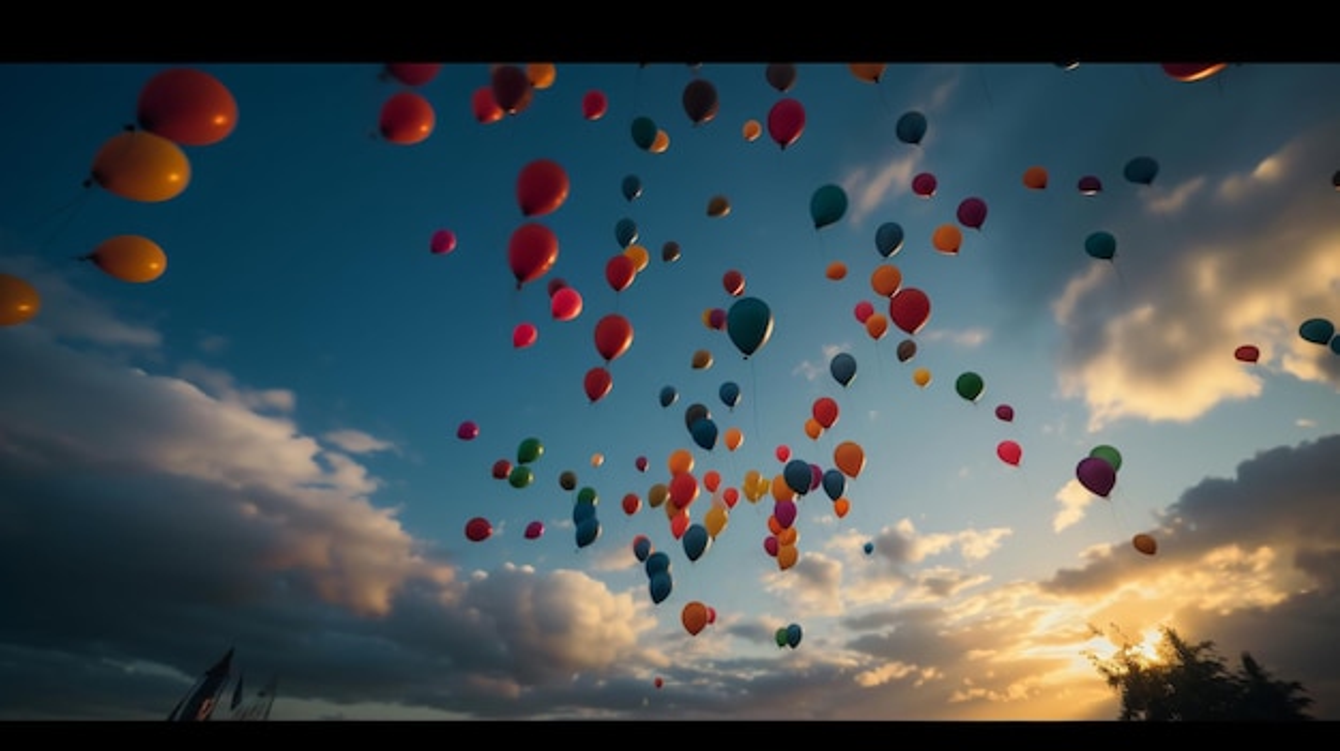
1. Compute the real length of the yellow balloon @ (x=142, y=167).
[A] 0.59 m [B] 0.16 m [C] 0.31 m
C
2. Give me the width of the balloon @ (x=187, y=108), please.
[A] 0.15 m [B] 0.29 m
B
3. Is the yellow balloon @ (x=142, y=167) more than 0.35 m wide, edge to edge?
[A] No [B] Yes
A
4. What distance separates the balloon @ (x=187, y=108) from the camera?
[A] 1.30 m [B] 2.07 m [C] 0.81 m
B
